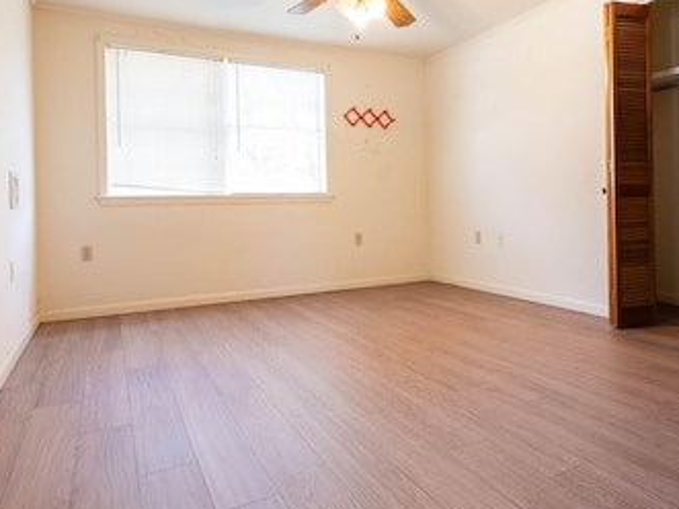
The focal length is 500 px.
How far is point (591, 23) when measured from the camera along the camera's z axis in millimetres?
3061

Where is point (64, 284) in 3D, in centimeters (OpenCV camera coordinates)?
(-191, 18, 398)

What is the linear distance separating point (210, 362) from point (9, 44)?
6.58ft

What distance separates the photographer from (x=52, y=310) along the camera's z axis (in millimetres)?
3953

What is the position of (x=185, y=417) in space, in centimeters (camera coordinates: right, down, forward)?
(-55, 60, 209)

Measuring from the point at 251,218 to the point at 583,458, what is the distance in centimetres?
341

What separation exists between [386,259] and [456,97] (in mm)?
1707

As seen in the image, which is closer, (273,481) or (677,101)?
(273,481)

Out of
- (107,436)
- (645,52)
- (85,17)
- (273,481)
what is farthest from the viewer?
(85,17)

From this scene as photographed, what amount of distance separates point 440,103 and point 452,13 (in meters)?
1.20

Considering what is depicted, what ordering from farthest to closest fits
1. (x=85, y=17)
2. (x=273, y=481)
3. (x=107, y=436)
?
(x=85, y=17) → (x=107, y=436) → (x=273, y=481)

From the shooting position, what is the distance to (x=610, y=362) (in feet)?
7.62

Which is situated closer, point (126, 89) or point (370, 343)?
point (370, 343)

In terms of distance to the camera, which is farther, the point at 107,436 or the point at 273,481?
the point at 107,436

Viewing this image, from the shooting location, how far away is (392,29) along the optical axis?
3999 millimetres

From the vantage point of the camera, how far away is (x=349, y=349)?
9.27 feet

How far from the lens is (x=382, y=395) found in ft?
7.04

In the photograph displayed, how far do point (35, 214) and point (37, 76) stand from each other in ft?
3.21

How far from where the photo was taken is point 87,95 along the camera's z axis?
12.9 feet

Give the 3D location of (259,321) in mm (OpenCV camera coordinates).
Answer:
(-509, 436, 3652)

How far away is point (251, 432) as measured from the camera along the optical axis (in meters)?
1.91

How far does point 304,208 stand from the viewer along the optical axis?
15.1 feet

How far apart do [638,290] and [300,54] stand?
338cm
